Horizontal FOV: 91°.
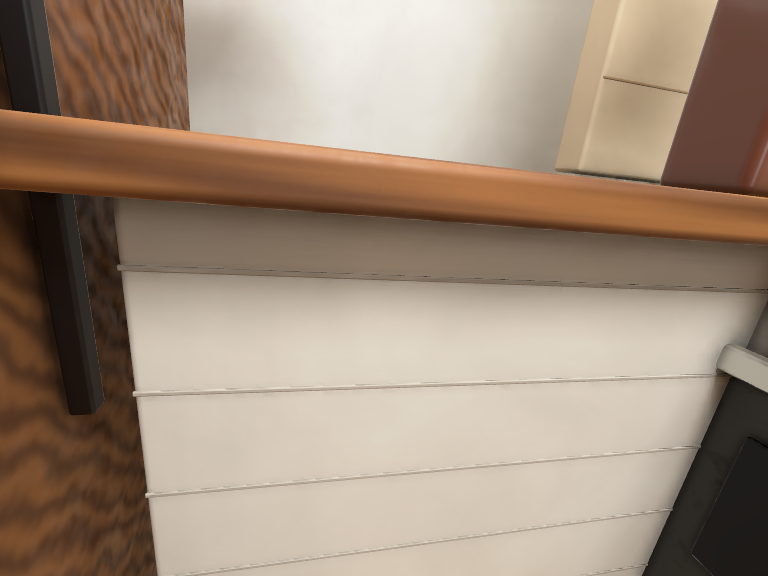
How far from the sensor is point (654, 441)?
0.574 m

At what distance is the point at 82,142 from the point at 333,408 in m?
0.331

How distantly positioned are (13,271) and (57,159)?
0.411 ft

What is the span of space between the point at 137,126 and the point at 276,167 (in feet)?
0.305

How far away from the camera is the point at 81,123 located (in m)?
0.243

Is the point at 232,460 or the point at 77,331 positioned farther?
the point at 232,460

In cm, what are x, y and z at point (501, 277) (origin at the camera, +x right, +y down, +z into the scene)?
(13.3, -1.2, 42.3)

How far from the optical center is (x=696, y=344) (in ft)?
1.721

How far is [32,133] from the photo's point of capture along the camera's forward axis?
23.6 cm

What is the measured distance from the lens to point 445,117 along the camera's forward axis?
1464 mm

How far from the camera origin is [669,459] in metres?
0.597

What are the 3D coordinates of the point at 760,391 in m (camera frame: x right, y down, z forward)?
(0.529, 0.145, 0.527)

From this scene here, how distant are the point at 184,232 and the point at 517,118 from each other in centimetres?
152.9

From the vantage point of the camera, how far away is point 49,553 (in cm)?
35.8

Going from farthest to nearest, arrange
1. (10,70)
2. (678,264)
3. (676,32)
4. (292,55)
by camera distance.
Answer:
(292,55) > (676,32) > (678,264) > (10,70)

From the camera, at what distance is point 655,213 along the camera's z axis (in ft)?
1.163

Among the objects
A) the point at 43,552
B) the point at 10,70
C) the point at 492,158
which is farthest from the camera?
the point at 492,158

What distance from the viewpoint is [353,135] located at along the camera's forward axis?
1.415m

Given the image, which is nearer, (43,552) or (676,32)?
(43,552)

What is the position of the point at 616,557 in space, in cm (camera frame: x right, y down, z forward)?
(40.7, 47.2, 65.6)

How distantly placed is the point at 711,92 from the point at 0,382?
34.75 inches

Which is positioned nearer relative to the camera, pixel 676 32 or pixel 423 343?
pixel 423 343

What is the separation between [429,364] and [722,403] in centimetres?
48.9
